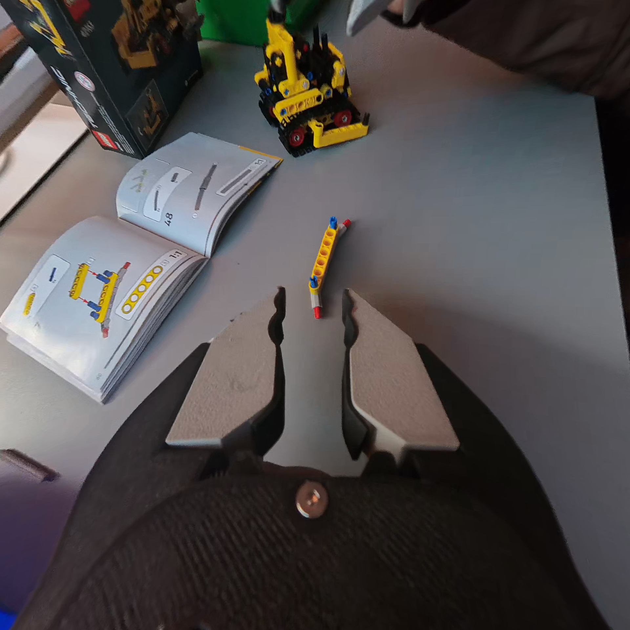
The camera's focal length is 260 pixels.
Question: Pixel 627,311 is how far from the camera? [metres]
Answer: 0.203 metres

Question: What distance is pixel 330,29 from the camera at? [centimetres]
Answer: 31.8 centimetres

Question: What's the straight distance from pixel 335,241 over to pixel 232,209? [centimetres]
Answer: 8.9 centimetres

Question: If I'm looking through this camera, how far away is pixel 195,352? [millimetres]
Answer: 90 millimetres

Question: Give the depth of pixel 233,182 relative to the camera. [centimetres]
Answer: 21.9 centimetres

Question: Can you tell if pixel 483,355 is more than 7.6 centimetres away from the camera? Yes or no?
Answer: Yes

